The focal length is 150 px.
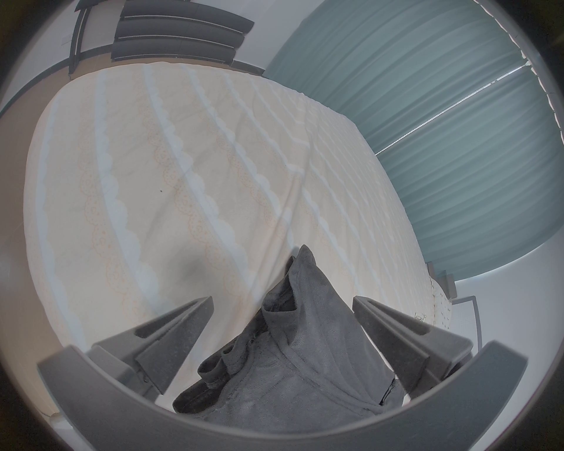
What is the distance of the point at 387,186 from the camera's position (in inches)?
30.86

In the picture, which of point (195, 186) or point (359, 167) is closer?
point (195, 186)

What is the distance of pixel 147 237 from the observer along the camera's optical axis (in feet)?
0.317

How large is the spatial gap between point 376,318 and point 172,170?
0.196 meters

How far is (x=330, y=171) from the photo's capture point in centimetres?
32.0

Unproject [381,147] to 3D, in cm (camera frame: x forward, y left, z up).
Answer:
(115.4, -92.2, 72.0)

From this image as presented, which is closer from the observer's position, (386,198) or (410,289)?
(410,289)

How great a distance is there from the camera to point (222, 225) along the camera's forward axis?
140 millimetres

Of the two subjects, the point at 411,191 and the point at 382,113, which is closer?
the point at 382,113

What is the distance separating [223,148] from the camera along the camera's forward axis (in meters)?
0.172

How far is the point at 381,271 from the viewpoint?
31.8cm

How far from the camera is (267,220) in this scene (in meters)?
0.174

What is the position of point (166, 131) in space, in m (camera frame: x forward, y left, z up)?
(0.131, 0.131, 0.107)

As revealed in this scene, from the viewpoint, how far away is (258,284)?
140mm

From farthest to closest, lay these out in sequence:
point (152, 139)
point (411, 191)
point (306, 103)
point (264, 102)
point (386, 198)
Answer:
point (411, 191)
point (386, 198)
point (306, 103)
point (264, 102)
point (152, 139)

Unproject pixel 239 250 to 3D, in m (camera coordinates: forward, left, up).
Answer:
(0.142, 0.040, -0.023)

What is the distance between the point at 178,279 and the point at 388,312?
14.1 cm

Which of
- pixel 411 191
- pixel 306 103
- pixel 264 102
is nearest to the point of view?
pixel 264 102

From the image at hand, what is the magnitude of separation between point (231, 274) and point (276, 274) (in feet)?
0.161

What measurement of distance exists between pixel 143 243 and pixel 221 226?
70 mm

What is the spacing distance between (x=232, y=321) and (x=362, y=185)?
0.482 metres

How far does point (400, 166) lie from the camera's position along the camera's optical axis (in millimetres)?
1118

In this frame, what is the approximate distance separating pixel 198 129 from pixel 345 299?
1.034 feet
